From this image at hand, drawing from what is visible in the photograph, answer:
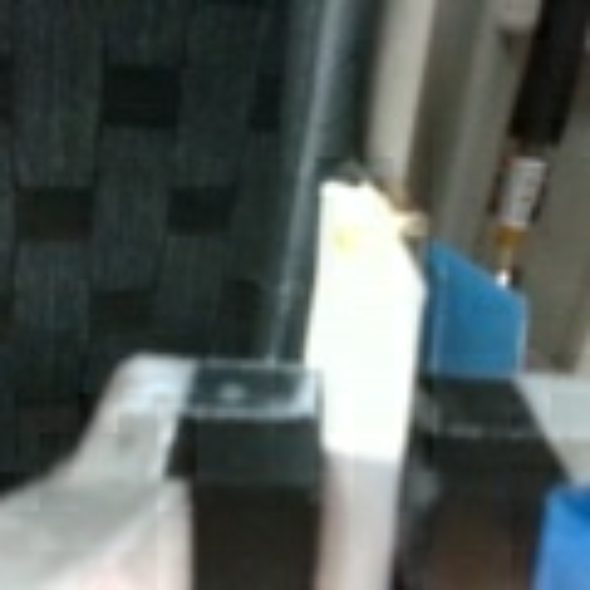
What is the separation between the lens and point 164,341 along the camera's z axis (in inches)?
16.69

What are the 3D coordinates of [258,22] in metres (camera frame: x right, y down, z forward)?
(-0.028, -0.135, 0.341)

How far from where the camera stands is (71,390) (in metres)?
0.422

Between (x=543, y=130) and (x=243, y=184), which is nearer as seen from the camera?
(x=543, y=130)

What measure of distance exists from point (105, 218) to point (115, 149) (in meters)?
0.036

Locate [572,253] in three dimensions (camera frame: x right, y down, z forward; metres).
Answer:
(0.052, -0.013, 0.154)

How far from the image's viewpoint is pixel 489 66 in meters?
0.173

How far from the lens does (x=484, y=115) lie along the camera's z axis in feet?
0.575

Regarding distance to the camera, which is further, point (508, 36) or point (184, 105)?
point (184, 105)

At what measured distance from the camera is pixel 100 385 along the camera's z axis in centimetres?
42.6

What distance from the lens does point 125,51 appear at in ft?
1.080

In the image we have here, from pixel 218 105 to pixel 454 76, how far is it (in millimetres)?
199

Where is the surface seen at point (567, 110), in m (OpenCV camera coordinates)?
(0.053, -0.044, 0.160)

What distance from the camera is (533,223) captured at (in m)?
0.168

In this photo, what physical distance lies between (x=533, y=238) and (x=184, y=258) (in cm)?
25.9

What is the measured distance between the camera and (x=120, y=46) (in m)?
0.328

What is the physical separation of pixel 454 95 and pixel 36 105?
0.219 metres

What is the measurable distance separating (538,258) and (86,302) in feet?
0.932

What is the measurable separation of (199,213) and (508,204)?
0.242 metres

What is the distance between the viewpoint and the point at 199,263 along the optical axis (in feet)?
1.319
